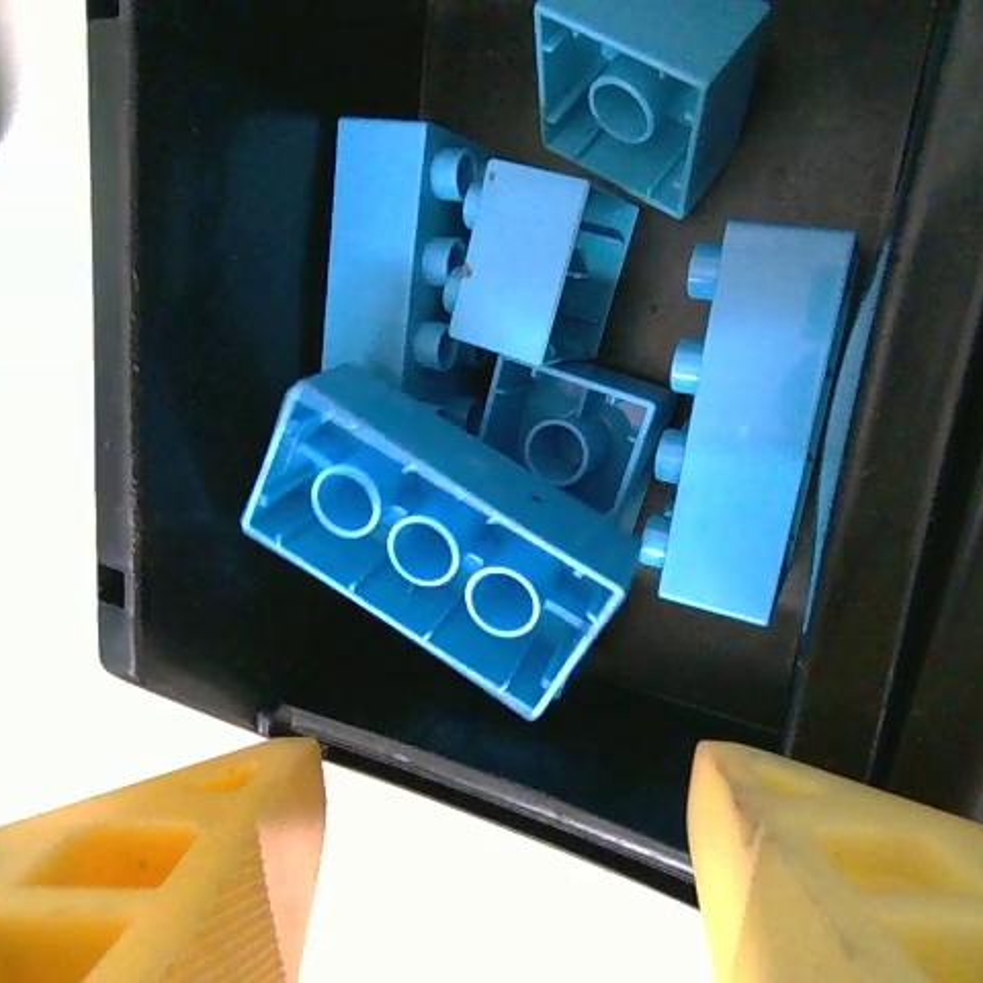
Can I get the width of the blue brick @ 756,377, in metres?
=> 0.020m
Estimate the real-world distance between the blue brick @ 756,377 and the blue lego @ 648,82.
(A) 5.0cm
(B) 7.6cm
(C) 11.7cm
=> A
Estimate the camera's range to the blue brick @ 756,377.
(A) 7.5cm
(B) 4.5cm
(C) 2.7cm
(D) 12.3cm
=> D
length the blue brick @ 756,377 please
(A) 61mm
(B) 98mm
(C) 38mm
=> A
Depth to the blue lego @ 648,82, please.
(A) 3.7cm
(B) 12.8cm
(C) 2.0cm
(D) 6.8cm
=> B
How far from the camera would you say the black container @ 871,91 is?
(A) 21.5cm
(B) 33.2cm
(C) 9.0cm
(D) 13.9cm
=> D
